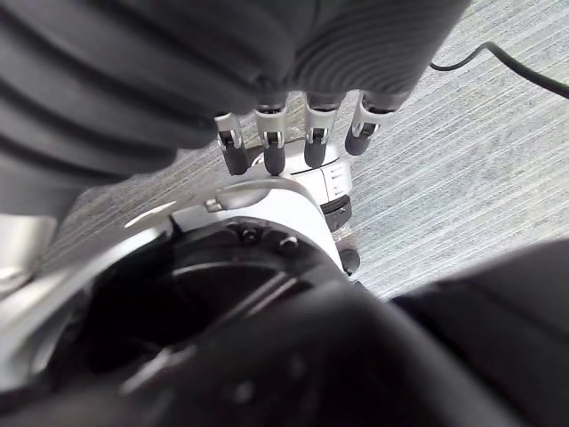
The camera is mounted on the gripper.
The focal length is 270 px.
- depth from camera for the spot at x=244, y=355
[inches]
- around 2.4 inches
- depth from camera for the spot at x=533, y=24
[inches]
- around 20.4 inches
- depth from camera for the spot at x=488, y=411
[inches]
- around 1.7 inches
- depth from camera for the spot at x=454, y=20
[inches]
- around 2.8 inches
